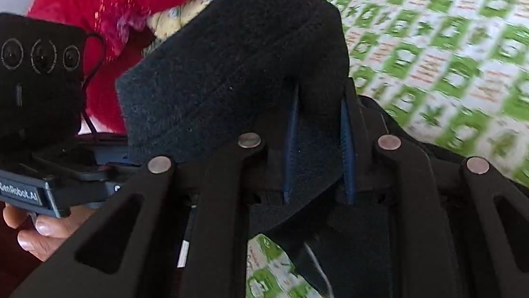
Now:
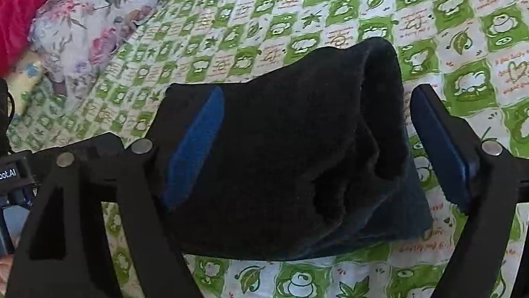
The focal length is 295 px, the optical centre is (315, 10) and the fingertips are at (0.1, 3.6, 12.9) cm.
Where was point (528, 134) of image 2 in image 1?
out of view
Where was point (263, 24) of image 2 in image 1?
[492, 32]
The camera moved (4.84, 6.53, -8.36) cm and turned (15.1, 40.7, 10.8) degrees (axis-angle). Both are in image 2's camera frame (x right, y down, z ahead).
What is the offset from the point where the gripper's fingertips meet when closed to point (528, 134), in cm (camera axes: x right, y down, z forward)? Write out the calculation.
Same point in image 1: out of view, so can't triangulate
Depth by eye: about 13.6 cm
Right of the camera: about 13.4 cm
Down from the camera: about 7.8 cm
Offset = (right, down, depth) - fingertips = (13.4, 7.8, 13.6) - (0.1, 3.6, 12.9) = (13.3, 4.2, 0.7) cm
Between the fingers? no
